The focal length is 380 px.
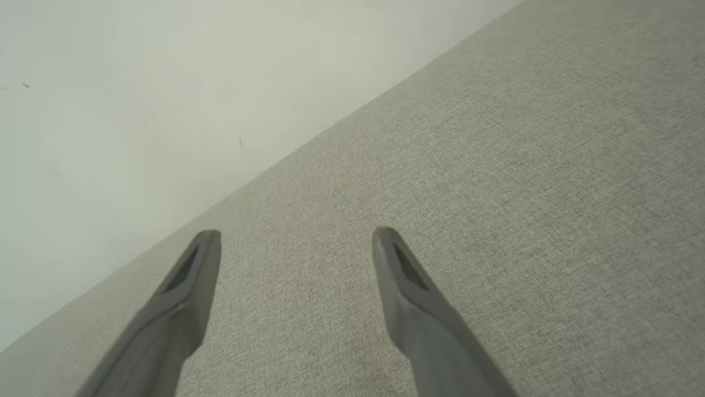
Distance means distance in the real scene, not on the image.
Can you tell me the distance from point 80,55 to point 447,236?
1.902 feet

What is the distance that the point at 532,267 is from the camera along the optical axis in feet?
0.611

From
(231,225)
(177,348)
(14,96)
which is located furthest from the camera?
(14,96)

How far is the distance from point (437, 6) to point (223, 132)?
0.368m

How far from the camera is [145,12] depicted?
51.5 centimetres

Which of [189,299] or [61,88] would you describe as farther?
[61,88]

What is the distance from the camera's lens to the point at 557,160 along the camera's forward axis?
22.6 centimetres

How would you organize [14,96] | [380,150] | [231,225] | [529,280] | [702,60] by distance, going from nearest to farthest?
[529,280]
[702,60]
[380,150]
[231,225]
[14,96]

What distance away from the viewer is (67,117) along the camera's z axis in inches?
21.87

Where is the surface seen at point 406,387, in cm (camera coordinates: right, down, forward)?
(2.5, 8.6, 17.1)

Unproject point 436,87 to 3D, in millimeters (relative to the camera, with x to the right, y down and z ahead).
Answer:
(76, -102, 374)

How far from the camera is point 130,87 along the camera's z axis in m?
0.554

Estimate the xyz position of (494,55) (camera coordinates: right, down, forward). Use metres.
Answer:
(0.123, -0.124, 0.360)

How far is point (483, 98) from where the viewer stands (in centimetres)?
31.3

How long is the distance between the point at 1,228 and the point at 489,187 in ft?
2.645

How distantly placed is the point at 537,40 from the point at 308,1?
327mm

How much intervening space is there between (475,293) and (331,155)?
0.730 ft

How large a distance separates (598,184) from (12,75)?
2.338 feet

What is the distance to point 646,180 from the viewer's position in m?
0.192

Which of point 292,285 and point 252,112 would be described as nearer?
point 292,285

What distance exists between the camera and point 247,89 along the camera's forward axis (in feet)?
1.930

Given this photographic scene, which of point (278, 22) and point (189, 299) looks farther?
point (278, 22)

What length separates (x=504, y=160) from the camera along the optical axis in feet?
0.807
